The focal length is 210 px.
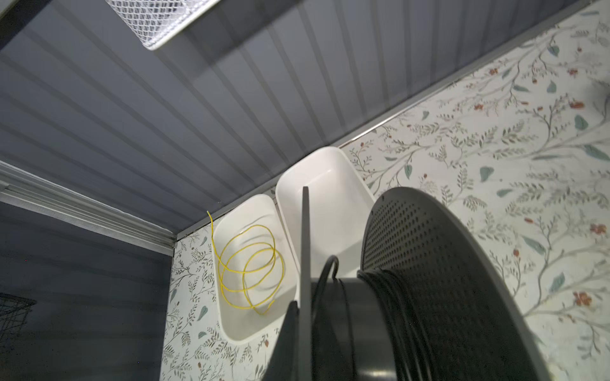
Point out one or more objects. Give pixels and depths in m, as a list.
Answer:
- spool (445,264): 0.095 m

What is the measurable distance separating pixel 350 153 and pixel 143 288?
23.96 inches

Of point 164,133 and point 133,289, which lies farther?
point 133,289

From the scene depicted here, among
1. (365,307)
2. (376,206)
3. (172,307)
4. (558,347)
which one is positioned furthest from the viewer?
(172,307)

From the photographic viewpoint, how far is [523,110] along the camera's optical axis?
38.0 cm

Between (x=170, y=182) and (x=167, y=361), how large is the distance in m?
0.366

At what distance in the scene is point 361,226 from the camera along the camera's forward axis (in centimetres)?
40.5

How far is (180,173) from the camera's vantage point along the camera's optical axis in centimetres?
51.2

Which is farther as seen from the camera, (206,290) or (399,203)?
(206,290)

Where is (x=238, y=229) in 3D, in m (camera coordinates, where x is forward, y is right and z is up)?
(0.495, -0.156, -0.083)

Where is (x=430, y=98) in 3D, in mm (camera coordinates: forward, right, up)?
(473, 278, 192)

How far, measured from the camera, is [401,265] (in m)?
0.132

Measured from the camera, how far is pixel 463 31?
1.439ft

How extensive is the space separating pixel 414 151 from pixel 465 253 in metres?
0.396

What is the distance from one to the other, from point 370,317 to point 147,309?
24.99 inches

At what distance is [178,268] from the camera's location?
56.3 centimetres

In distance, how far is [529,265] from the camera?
11.29 inches

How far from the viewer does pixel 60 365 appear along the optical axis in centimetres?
37.0
